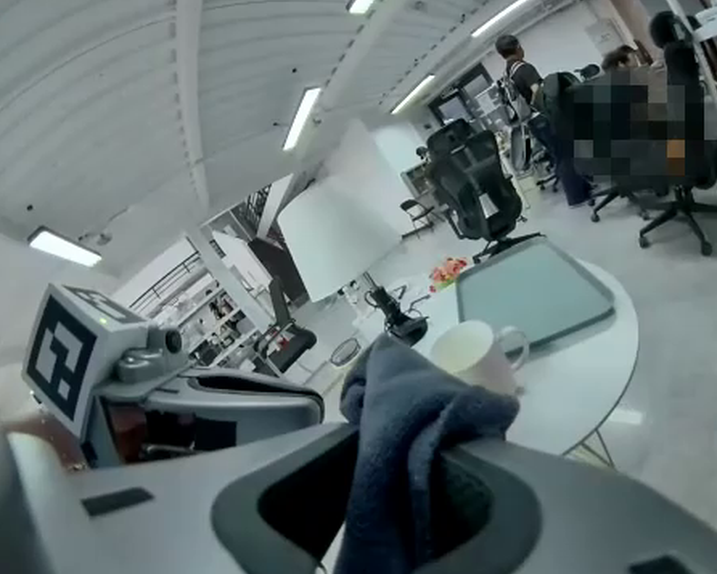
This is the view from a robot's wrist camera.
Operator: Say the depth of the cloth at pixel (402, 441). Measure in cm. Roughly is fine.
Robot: It's roughly 7 centimeters from the lens.
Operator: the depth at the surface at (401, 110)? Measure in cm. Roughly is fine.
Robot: Depth: 455 centimeters.
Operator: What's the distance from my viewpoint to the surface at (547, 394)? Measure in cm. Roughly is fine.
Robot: I'd say 21 centimeters.
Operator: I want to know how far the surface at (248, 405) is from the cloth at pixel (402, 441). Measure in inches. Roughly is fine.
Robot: Straight line: 3 inches.
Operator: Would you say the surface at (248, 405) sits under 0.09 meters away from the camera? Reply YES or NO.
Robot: NO
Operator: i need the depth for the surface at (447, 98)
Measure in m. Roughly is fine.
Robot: Roughly 4.37 meters from the viewpoint.
